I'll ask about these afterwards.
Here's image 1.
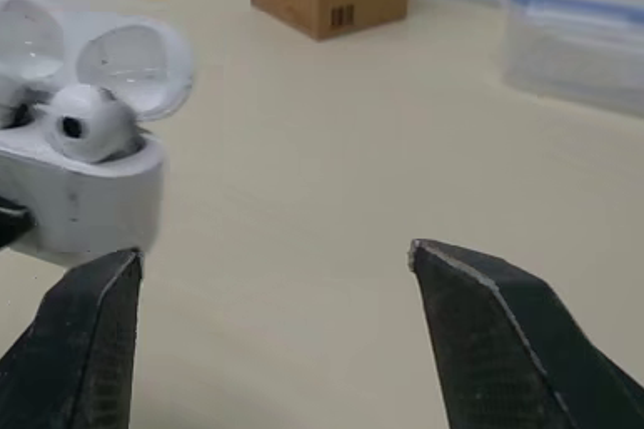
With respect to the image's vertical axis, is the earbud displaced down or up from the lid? down
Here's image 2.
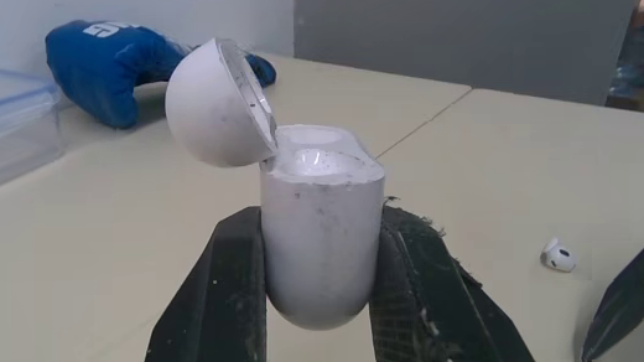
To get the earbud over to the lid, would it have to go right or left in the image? left
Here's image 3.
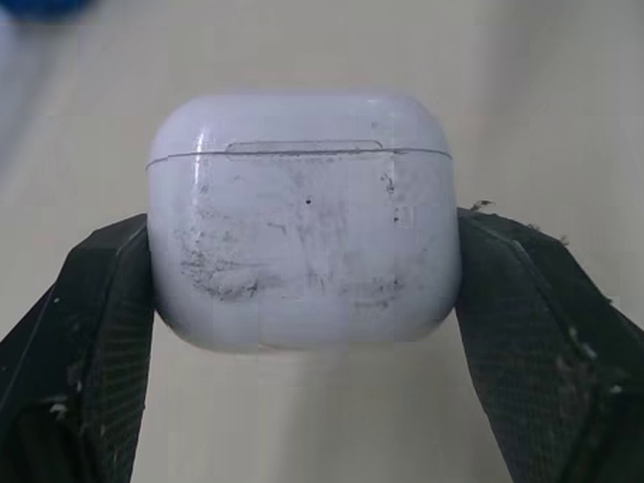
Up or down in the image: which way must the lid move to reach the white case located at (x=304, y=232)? down
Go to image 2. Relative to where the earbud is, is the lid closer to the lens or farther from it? closer
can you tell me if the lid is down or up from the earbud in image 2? up
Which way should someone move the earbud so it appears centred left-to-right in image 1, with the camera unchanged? right
